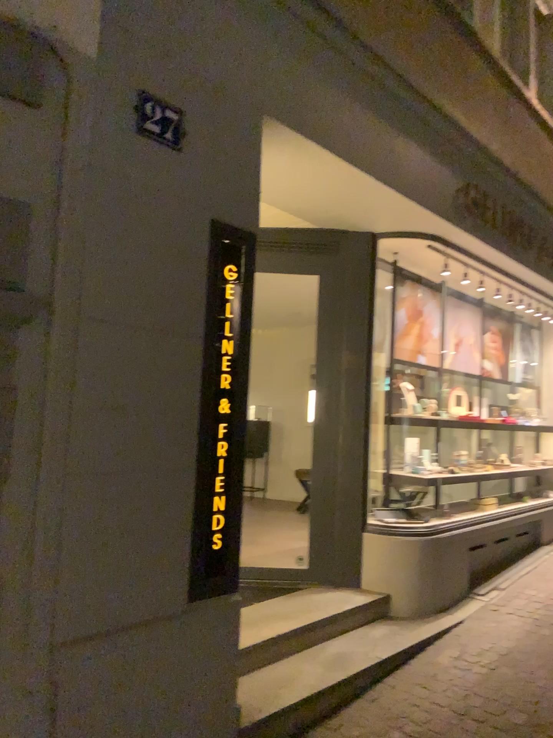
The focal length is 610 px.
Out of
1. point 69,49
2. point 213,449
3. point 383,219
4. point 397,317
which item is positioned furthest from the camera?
point 397,317

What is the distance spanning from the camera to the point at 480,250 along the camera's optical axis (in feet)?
14.7

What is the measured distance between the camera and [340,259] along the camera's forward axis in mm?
4172

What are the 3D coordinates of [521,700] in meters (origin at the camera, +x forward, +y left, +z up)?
(2.89, -1.16, -1.60)

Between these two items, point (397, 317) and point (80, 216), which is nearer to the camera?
point (80, 216)

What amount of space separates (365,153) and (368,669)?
105 inches

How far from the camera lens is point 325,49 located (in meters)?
2.99

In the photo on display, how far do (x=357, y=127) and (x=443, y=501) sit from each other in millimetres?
2903

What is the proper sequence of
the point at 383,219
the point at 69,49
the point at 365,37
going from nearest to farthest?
the point at 69,49 → the point at 365,37 → the point at 383,219

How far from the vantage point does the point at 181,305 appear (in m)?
2.27

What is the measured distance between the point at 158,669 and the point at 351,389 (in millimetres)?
2371

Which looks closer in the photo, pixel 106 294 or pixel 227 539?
pixel 106 294

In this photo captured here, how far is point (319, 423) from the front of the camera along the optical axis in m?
4.05

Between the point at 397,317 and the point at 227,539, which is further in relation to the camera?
the point at 397,317

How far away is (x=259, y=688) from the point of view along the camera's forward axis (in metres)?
2.70

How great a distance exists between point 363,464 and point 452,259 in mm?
1652

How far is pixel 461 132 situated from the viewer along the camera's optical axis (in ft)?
13.7

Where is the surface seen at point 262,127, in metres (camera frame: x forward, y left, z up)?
(2.66, 0.06, 1.01)

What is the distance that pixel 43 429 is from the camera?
1.86 meters

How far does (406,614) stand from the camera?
3.84m

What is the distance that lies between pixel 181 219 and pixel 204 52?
26.9 inches

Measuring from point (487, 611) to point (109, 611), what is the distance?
2860 millimetres

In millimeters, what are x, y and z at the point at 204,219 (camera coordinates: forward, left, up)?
(2365, 273, 546)
